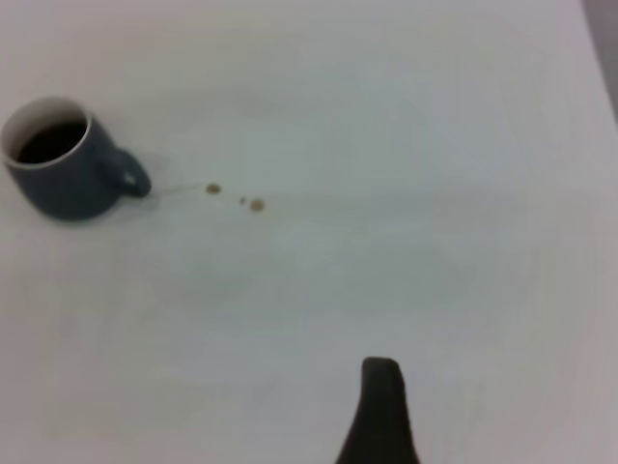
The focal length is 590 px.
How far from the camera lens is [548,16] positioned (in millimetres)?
698

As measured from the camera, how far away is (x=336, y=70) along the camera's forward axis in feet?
2.173

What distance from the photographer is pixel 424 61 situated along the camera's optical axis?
0.666 meters

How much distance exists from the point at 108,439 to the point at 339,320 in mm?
208

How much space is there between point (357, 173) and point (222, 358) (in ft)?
0.745

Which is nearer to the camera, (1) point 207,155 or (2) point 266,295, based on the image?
(2) point 266,295

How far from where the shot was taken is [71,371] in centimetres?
49.3

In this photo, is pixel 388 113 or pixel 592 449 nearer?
pixel 592 449

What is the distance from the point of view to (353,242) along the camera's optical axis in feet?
1.806

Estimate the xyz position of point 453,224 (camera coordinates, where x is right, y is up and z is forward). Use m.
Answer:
(0.142, 0.012, 0.558)

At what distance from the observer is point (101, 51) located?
0.682 m

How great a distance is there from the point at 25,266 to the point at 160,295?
5.17 inches

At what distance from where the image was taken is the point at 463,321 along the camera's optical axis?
0.509 meters

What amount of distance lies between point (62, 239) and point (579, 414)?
0.475 m

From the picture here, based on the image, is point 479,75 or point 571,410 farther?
point 479,75

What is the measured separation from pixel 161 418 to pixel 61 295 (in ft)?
0.492

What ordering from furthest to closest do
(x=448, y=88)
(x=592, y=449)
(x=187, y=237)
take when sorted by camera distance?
(x=448, y=88), (x=187, y=237), (x=592, y=449)

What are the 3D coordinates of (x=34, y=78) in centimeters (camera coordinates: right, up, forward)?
(-30.1, 17.7, 66.3)

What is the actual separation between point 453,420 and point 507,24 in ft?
1.539

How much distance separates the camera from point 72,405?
0.479 meters

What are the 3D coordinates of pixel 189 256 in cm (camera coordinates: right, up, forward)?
(-10.6, -1.8, 54.6)

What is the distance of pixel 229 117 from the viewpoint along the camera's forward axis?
0.630 m

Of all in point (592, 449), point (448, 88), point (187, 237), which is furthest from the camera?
point (448, 88)
